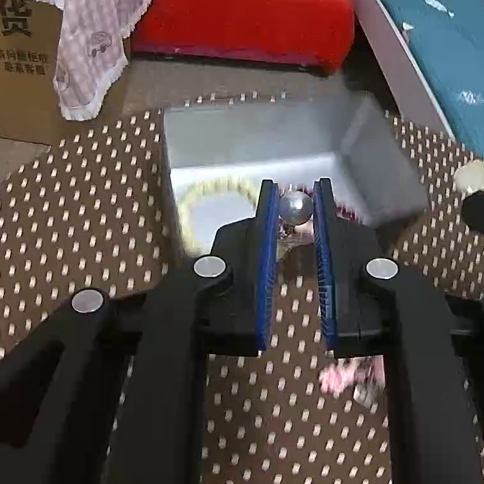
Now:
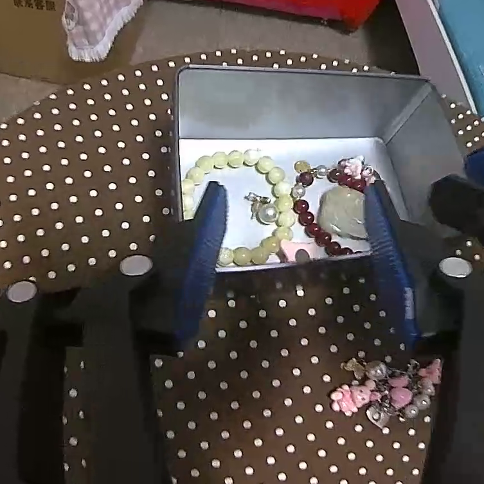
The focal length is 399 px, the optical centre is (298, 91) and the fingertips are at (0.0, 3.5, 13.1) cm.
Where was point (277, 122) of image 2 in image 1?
[252, 150]
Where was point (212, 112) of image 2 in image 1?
[197, 146]
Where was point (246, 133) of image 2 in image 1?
[228, 162]
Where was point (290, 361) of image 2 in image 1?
[281, 348]
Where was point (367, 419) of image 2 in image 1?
[355, 399]
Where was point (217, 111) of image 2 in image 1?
[201, 144]
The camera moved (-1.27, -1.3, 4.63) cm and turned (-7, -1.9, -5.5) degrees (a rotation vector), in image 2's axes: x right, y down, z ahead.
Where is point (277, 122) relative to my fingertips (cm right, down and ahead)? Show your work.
In image 1: (252, 150)
Lens distortion: small
Corrected for the turn = (252, 150) rotated by (7, 1.9, 5.5) degrees = (263, 97)
Shift in y = 97 - 122 = -25 px
Pixels from centre = 97 - 91 = 6 px
Depth = (focal length * move down - pixels from centre * move ahead) / shift = (399 * (-1.3) - 6 * 4.63) / (-25) = (-518.7 - 27.78) / (-25) = -546.48 / (-25) = 21.9 cm
Right of the camera = (x - centre x) * depth / focal length = (277 - 298) * 21.9 / 399 = -1.2 cm
Down from the camera = (y - centre y) * depth / focal length = (122 - 91) * 21.9 / 399 = 1.7 cm
From the fingertips = (right, down, depth) - fingertips = (-1.2, 1.7, 21.9) - (0.0, 3.5, 13.1) = (-1.2, -1.8, 8.8) cm
Between the fingers? no
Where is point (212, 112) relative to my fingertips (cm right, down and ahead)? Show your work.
In image 1: (197, 146)
Lens distortion: small
Corrected for the turn = (197, 146) rotated by (7, 1.9, 5.5) degrees = (209, 88)
Shift in y = 88 - 112 = -24 px
Pixels from centre = 88 - 91 = -3 px
Depth = (focal length * move down - pixels from centre * move ahead) / shift = (399 * (-1.3) - (-3) * 4.63) / (-24) = (-518.7 - (-13.89)) / (-24) = -504.81 / (-24) = 21.0 cm
Right of the camera = (x - centre x) * depth / focal length = (212 - 298) * 21.0 / 399 = -4.5 cm
Down from the camera = (y - centre y) * depth / focal length = (112 - 91) * 21.0 / 399 = 1.1 cm
From the fingertips = (right, down, depth) - fingertips = (-4.5, 1.1, 21.0) - (0.0, 3.5, 13.1) = (-4.5, -2.4, 7.9) cm
Between the fingers? no
